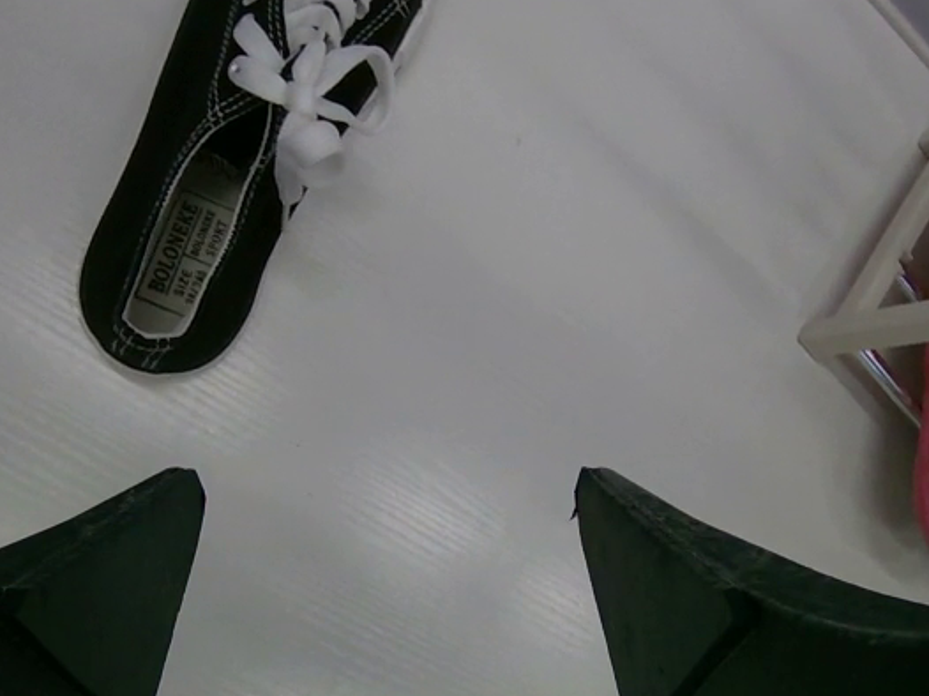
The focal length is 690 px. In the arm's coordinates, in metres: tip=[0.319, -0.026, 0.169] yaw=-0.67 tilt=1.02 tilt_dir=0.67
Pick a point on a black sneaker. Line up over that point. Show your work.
Black sneaker: at (281, 60)
Where the gripper would land: (273, 477)
Offset right in the picture ≈ -0.013 m
Offset up in the picture ≈ 0.135 m
Picture right, in the arm's axes = (cos(yaw), sin(yaw)) = (cos(-0.67), sin(-0.67)) = (0.784, -0.621)
Picture up, in the arm's axes = (-sin(yaw), cos(yaw)) = (0.621, 0.784)
Move = offset right * picture right + offset up * picture up = -0.013 * (0.784, -0.621) + 0.135 * (0.621, 0.784) = (0.074, 0.114) m
New position = tip + move = (0.319, -0.026) + (0.074, 0.114) = (0.393, 0.088) m
Length of the move = sqrt(0.074^2 + 0.114^2) = 0.136 m
Already lined up (within 0.02 m)? 0.136 >= 0.02, so no
